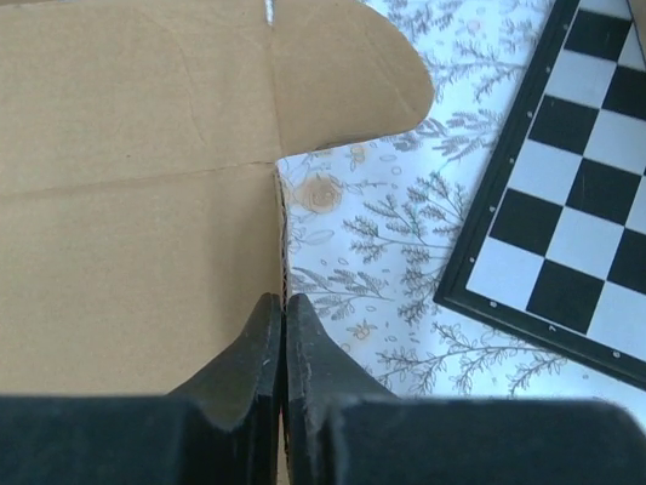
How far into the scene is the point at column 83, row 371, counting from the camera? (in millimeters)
about 170 mm
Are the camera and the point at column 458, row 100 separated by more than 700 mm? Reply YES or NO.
NO
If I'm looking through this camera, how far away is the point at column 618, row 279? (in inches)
about 12.5 in
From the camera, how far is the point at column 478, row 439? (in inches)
about 1.3 in
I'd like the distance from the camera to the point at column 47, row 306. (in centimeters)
about 16.8 cm
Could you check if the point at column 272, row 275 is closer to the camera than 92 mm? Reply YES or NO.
NO
